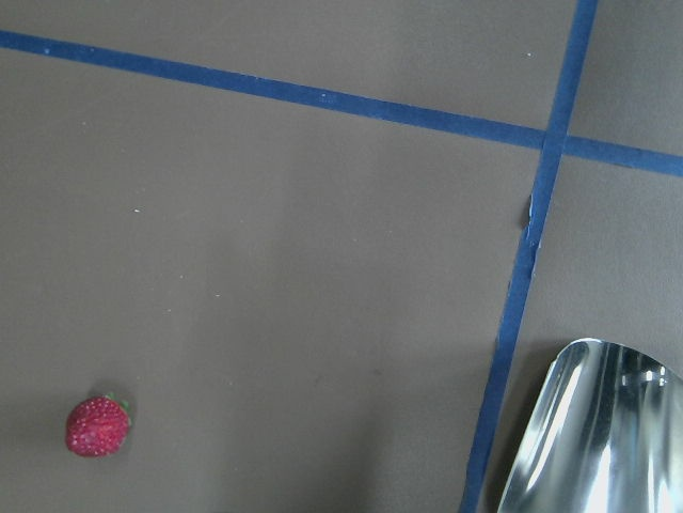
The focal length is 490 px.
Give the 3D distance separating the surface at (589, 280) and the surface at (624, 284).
17 millimeters.

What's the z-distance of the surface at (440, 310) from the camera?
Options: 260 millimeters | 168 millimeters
260 millimeters

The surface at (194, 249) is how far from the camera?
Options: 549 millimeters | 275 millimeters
275 millimeters

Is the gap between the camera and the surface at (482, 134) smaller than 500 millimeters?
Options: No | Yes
Yes

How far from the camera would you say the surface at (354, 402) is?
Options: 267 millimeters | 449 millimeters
267 millimeters

